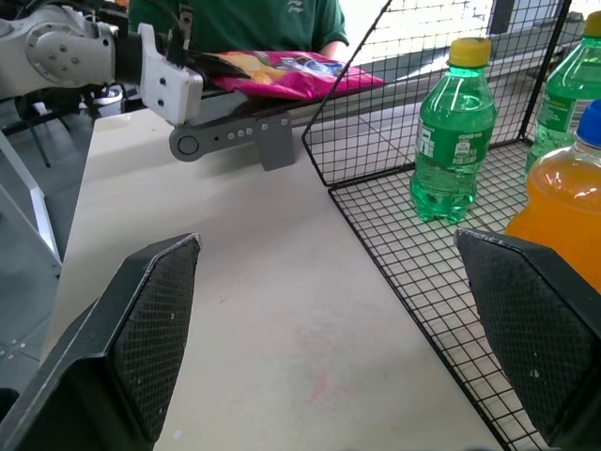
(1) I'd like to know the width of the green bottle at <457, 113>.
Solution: Approximately 5.9 centimetres.
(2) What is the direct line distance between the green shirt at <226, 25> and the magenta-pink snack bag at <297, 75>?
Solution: Approximately 46.4 centimetres.
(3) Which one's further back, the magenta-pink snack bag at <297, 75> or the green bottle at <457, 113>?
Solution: The magenta-pink snack bag.
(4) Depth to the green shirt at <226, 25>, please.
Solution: Approximately 77.6 centimetres.
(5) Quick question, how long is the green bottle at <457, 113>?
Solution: Approximately 15.3 centimetres.
